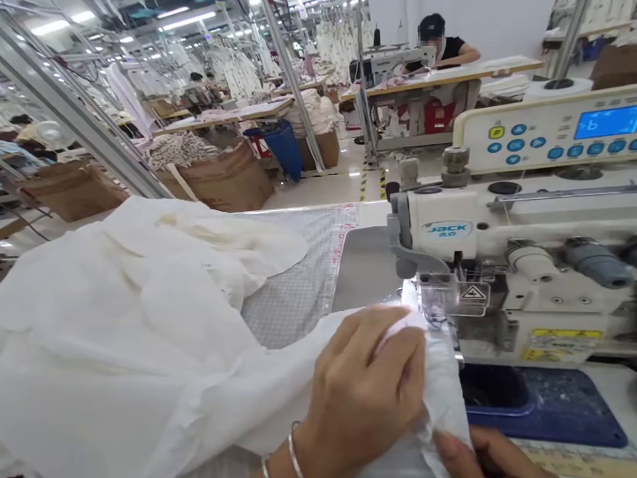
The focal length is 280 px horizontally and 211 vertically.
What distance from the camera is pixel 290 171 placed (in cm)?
219.0

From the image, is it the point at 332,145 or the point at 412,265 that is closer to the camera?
the point at 412,265

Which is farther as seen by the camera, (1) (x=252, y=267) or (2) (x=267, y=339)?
(1) (x=252, y=267)

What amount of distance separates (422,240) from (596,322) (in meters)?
0.165

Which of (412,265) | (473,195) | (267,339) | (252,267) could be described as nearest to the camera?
(473,195)

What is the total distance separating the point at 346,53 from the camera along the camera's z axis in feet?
11.118

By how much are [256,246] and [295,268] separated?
9.7cm

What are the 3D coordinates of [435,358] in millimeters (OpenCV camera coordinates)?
(91, 123, 217)

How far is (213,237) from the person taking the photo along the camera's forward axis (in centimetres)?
50.1

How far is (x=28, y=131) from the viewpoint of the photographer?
3.041 meters

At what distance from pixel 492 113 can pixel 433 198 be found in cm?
10.3

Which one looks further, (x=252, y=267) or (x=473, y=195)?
(x=252, y=267)

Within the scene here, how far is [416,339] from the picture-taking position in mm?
198

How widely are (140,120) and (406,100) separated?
2.903m

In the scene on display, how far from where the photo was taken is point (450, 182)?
0.203 meters

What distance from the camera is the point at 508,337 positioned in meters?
0.229

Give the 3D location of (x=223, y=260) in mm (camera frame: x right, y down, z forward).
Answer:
(-147, 43, 436)

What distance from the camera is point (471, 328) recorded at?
0.844 feet

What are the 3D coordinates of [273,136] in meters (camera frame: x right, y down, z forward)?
(-0.318, -0.957, 1.928)

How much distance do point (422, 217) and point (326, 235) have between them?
363 millimetres

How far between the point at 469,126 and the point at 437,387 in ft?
0.862

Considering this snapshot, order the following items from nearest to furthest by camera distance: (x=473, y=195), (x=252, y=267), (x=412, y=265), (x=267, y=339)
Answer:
1. (x=473, y=195)
2. (x=412, y=265)
3. (x=267, y=339)
4. (x=252, y=267)

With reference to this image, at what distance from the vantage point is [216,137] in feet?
6.399
